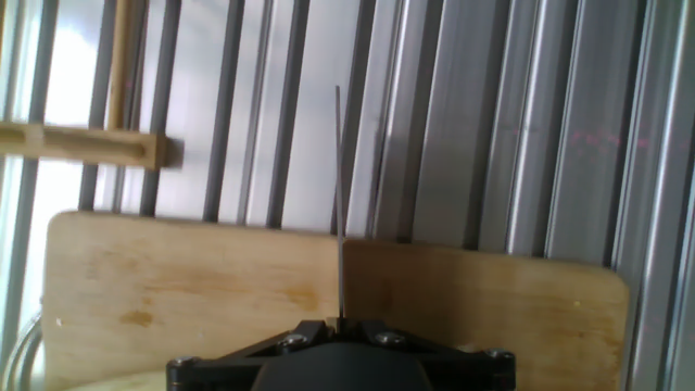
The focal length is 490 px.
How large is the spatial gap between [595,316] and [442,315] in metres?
0.084

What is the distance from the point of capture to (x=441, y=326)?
0.916 feet

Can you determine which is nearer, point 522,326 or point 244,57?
point 522,326

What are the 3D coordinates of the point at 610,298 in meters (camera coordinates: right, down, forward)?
(0.145, 0.060, 0.274)

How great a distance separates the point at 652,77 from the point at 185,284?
0.974ft

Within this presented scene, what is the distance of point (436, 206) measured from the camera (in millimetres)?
293

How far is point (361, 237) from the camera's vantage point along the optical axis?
0.966 ft

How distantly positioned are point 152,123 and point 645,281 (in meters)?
0.308

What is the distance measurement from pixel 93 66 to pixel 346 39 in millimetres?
158

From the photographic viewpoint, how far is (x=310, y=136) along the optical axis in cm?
29.8

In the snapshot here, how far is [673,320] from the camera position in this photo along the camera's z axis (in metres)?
0.284

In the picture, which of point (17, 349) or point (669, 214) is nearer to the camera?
point (669, 214)

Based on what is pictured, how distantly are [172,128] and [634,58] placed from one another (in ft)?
0.913

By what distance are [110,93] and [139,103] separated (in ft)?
0.061

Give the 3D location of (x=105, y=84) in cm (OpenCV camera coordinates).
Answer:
(-15.2, -6.6, 30.5)

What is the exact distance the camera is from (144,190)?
0.304 m

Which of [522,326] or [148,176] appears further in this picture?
[148,176]

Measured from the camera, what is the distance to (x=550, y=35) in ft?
0.950

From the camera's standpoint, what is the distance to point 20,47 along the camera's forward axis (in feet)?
1.013

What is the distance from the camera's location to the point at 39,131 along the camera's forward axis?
30.0 centimetres

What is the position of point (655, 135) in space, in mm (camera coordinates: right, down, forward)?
(176, -32, 285)
